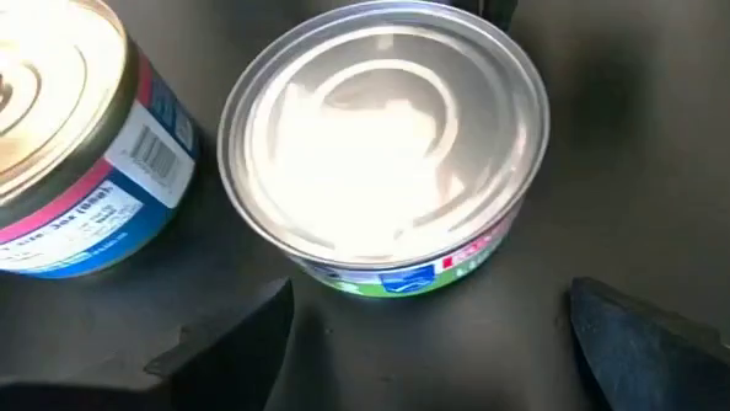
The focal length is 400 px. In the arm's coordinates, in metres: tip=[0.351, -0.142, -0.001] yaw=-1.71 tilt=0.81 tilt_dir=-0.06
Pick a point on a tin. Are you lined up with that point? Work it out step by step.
Tin: at (382, 148)
Where the gripper would land if lowered straight down: (433, 294)
Offset right in the picture: about -0.011 m
Offset up in the picture: about 0.026 m
Picture right, in the arm's axes = (cos(yaw), sin(yaw)) = (cos(-1.71), sin(-1.71)) = (-0.139, -0.990)
Picture up, in the arm's axes = (-sin(yaw), cos(yaw)) = (0.990, -0.139)
Move = offset right * picture right + offset up * picture up = -0.011 * (-0.139, -0.990) + 0.026 * (0.990, -0.139) = (0.027, 0.007) m
New position = tip + move = (0.351, -0.142) + (0.027, 0.007) = (0.378, -0.135) m
Length of the move = sqrt(0.027^2 + 0.007^2) = 0.028 m
Lined up (within 0.02 m)? 0.028 >= 0.02, so no
